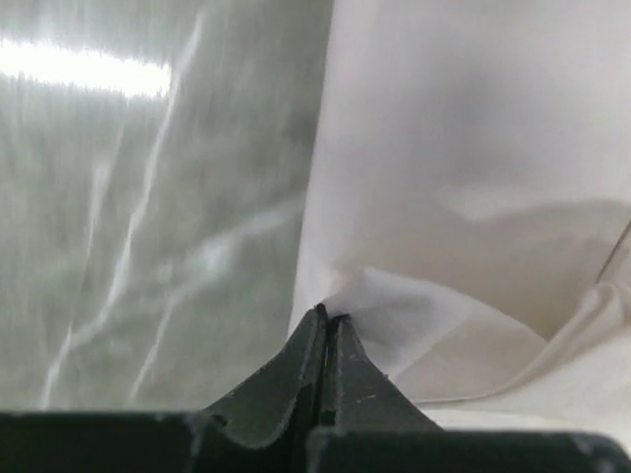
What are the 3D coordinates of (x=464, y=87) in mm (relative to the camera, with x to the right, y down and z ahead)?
(43, -43, 153)

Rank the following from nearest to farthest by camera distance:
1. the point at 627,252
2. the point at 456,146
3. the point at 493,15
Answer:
the point at 493,15 → the point at 456,146 → the point at 627,252

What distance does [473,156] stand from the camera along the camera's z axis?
0.165 metres

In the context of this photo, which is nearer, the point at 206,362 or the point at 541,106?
the point at 541,106

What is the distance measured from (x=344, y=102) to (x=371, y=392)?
0.304ft

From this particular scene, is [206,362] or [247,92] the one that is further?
[206,362]

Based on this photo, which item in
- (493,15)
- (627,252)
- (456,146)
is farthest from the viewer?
(627,252)

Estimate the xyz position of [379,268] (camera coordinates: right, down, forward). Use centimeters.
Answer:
(2.2, 1.1, 18.4)

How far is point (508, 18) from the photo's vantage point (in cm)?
14.2

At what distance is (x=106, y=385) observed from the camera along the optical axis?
0.213 m

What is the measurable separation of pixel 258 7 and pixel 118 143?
5.5 centimetres

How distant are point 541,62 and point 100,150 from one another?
0.128 metres

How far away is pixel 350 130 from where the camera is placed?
15.9 centimetres

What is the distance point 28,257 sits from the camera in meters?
0.177

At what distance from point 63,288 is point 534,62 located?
0.165 meters

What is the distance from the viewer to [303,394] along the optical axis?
8.8 centimetres

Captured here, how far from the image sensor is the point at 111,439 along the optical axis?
0.034m

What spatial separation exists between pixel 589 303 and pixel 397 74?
11.4cm

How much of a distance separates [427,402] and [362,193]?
2.97 inches

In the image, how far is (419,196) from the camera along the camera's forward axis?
17.2 centimetres

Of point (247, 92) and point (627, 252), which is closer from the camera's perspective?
point (247, 92)

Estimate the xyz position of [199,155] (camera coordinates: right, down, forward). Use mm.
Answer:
(-34, -24, 162)

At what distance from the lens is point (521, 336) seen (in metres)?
0.191
